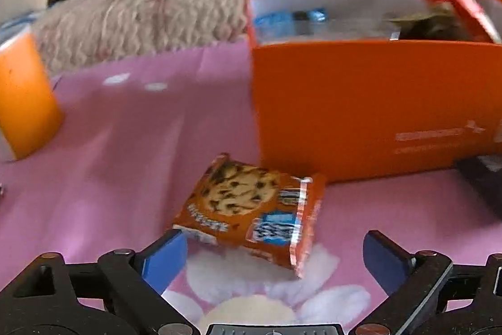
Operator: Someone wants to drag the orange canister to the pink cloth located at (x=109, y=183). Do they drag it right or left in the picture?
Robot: Right
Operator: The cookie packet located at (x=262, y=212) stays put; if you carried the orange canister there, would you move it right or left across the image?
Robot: Right
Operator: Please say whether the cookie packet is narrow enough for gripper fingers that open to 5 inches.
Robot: Yes
